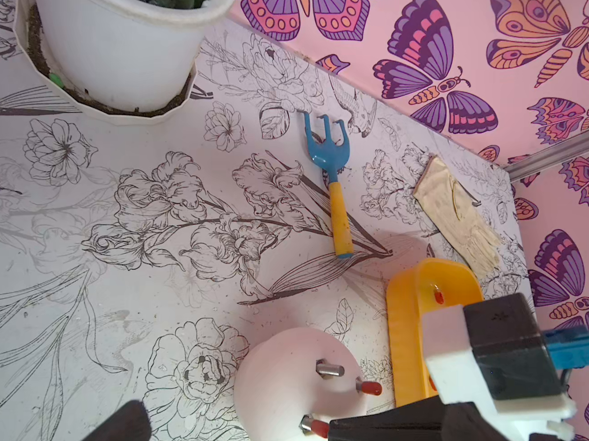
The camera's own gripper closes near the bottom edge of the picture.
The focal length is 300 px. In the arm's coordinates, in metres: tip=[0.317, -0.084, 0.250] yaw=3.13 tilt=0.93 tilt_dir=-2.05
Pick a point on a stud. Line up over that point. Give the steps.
Stud: pixel (306, 423)
Where the gripper would land: (169, 379)
Gap right in the picture ≈ 0.083 m
Gap up in the picture ≈ -0.027 m
Picture right, in the arm's axes = (cos(yaw), sin(yaw)) = (cos(3.13), sin(3.13)) = (-1.000, 0.012)
Picture up, in the arm's axes = (-sin(yaw), cos(yaw)) = (-0.012, -1.000)
Move = gap right * picture right + gap up * picture up = 0.083 * (-1.000, 0.012) + (-0.027) * (-0.012, -1.000) = (-0.083, 0.028) m
Target = tip + move = (0.317, -0.084) + (-0.083, 0.028) = (0.234, -0.056) m
Distance to move = sqrt((-0.083)^2 + 0.028^2) = 0.088 m
Already lined up (within 0.02 m)? 0.088 >= 0.02, so no
